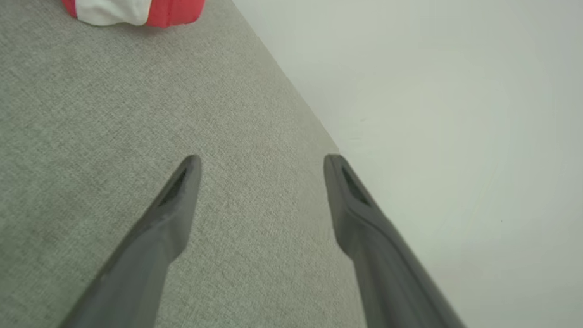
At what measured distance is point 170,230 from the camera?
80mm

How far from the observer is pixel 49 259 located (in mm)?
112

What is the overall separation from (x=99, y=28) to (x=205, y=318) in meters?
0.168

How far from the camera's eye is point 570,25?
51.1 centimetres

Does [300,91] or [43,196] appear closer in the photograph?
[43,196]

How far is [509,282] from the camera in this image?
0.891m

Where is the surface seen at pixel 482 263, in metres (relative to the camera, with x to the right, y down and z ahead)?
(0.482, 0.252, 0.858)

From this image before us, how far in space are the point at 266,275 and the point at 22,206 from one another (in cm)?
13.9

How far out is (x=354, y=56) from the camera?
22.05 inches

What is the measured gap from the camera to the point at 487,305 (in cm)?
96.0

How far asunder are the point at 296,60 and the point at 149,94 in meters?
0.438

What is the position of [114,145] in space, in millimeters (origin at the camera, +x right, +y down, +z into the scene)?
(-88, -9, 145)

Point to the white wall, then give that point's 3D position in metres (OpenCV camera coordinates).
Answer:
(486, 72), at (0.345, -0.163, 0.567)

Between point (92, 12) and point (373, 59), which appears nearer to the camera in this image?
point (92, 12)

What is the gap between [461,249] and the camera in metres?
0.834

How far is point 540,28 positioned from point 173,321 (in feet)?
2.181

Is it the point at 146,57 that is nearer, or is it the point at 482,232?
the point at 146,57

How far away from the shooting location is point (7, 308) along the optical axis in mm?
98
